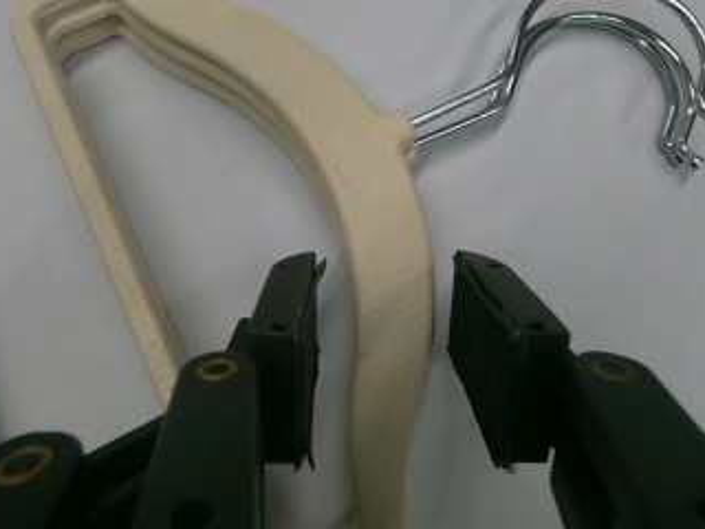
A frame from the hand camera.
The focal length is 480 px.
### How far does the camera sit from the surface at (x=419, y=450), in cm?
roughly 10.8 cm

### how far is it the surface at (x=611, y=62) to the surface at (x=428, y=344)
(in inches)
roughly 3.7 in

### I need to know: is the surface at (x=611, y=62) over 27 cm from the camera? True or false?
false

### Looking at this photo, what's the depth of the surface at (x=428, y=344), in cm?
roughly 10.2 cm

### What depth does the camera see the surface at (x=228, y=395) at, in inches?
roughly 2.4 in

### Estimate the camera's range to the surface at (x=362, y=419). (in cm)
roughly 10.3 cm

